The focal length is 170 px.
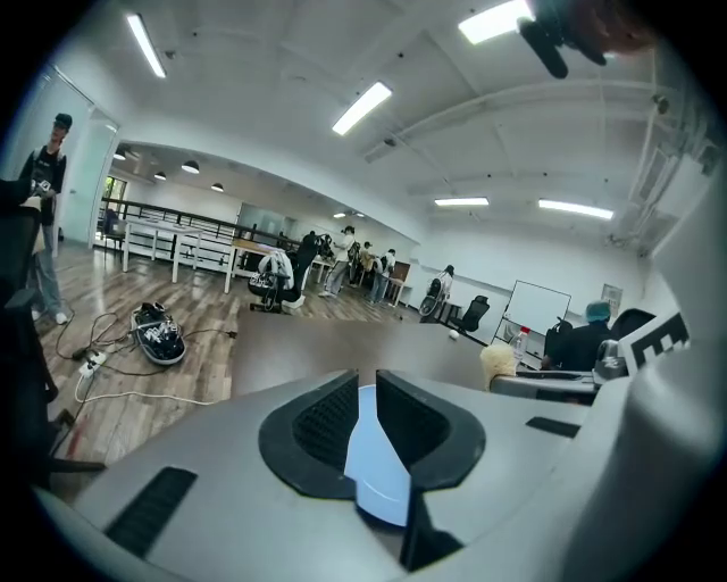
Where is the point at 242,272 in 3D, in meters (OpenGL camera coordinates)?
(-2.365, 0.324, -2.837)

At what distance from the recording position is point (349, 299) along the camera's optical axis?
393.0 cm

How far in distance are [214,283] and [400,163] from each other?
13.843ft

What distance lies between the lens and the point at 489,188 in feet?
9.072

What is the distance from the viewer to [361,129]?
252.5 cm

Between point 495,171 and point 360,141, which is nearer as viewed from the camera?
point 495,171

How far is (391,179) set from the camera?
3.880 metres

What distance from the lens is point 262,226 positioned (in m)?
3.907

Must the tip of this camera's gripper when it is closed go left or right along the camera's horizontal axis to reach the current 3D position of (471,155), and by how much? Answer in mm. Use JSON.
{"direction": "right", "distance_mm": 1789}

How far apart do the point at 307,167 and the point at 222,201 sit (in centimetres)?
236.1

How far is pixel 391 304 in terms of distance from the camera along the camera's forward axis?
488.8 cm

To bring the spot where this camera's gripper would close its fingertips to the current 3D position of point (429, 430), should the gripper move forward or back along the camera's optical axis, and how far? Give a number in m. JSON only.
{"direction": "back", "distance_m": 0.050}

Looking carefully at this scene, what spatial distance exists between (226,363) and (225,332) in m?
0.396

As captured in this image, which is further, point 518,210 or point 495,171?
point 518,210

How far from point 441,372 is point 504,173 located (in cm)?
361.6

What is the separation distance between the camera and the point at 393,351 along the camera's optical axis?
21.39 inches

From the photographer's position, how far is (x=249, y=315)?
46.2 centimetres

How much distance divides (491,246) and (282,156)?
488.3cm

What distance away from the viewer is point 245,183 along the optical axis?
10.823ft

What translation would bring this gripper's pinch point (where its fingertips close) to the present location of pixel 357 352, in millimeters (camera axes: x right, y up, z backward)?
(-36, -128, -362)

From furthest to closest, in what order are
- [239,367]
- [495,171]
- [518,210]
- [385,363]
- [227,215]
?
[227,215], [518,210], [495,171], [385,363], [239,367]

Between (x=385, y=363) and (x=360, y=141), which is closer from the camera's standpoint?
(x=385, y=363)

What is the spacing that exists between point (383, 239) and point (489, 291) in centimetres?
353.0

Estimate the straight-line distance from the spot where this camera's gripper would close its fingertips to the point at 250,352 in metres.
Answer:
0.341

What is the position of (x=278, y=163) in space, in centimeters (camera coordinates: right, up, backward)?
(-164.6, 235.7, -257.1)

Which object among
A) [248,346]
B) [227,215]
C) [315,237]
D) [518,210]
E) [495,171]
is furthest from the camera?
[227,215]

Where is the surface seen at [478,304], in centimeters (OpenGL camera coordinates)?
(238.9, -31.7, -330.2)
